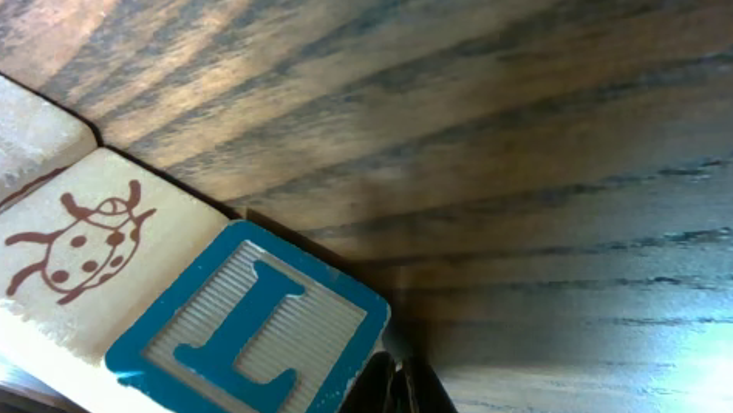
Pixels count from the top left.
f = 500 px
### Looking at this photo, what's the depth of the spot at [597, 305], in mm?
65 millimeters

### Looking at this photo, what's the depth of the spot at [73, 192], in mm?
83 millimeters

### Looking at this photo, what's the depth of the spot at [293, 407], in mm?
69 millimeters

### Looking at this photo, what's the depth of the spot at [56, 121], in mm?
87 millimeters

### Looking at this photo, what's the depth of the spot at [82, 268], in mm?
76 millimeters

